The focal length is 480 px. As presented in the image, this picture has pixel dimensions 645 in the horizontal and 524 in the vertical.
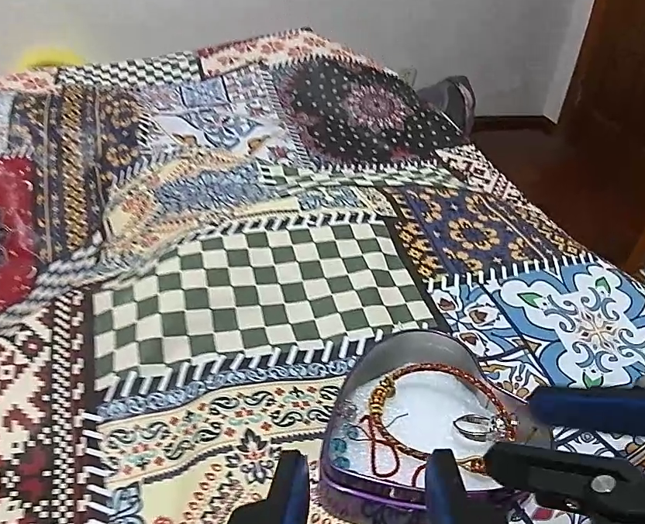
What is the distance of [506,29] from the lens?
170.2 cm

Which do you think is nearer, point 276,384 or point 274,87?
point 276,384

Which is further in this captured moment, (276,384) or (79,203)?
(79,203)

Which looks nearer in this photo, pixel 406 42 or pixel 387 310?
pixel 387 310

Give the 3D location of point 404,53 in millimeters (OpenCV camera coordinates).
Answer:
(279, -779, 1629)

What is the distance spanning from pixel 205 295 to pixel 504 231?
0.24 meters

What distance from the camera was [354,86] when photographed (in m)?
0.70

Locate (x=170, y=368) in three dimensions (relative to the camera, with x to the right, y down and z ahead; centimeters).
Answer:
(-8.2, 5.4, 24.1)

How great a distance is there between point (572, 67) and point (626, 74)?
310 mm

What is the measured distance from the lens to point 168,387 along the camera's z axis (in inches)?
9.19

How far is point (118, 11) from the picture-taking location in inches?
44.48

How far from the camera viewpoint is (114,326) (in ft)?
0.83

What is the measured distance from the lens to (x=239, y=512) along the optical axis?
0.09 m

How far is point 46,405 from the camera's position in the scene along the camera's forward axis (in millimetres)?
221

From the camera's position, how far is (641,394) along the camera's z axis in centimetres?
13.6

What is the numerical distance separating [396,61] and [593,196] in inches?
37.68

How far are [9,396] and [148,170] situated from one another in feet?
1.07

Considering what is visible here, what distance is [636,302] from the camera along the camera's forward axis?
0.31 meters

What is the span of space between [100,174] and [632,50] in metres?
1.96

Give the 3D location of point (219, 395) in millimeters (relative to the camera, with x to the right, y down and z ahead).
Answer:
(-52, 64, 225)

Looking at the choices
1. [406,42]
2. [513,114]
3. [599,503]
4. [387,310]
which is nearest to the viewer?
[599,503]

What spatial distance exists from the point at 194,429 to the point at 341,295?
0.12 m

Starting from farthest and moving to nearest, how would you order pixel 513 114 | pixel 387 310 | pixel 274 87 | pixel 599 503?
pixel 513 114, pixel 274 87, pixel 387 310, pixel 599 503
